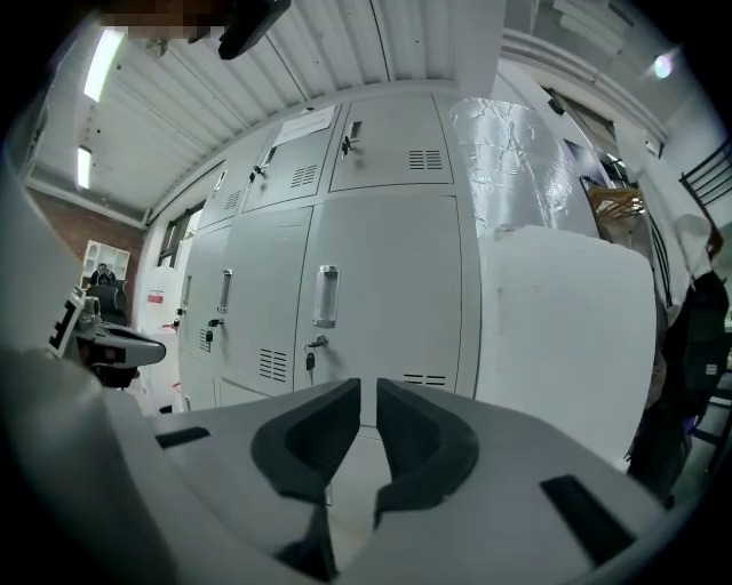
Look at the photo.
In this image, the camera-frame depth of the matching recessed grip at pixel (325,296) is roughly 31 cm.
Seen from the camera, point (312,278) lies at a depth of 32 cm.
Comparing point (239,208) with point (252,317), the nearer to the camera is point (252,317).
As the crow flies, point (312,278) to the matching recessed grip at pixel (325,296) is 5 cm.
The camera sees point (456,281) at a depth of 26 cm.
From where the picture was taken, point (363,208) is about 32 cm away.
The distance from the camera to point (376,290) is 29 cm.
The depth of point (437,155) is 30 cm.
